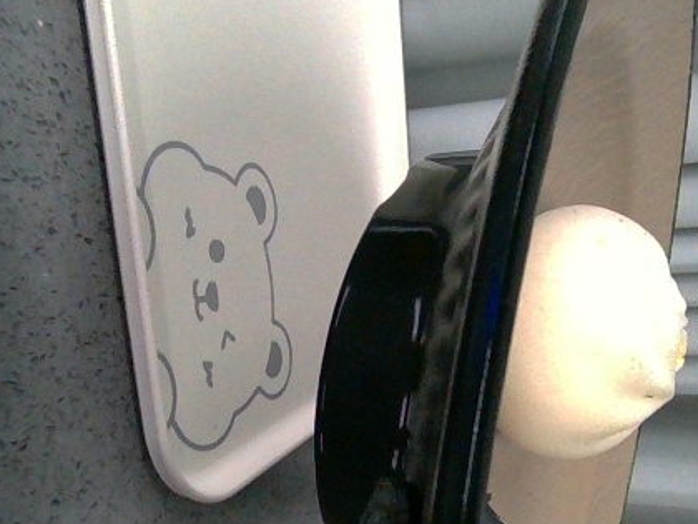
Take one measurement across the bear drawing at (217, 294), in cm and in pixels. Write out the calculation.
Physical size ≈ 10.3 cm
Edge pixels: (203, 160), (232, 428)
Apparent size = sqrt((232 - 203)^2 + (428 - 160)^2) = 270 px
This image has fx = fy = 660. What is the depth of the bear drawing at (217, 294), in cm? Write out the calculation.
Distance from the camera = focal length * physical size / apparent size = 660 * 10.3 / 270 = 25.2 cm
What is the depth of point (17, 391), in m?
0.174
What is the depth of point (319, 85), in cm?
34.4
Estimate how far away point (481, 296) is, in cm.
7.2
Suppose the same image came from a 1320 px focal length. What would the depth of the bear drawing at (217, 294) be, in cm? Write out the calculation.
Distance from the camera = focal length * physical size / apparent size = 1320 * 10.3 / 270 = 50.4 cm
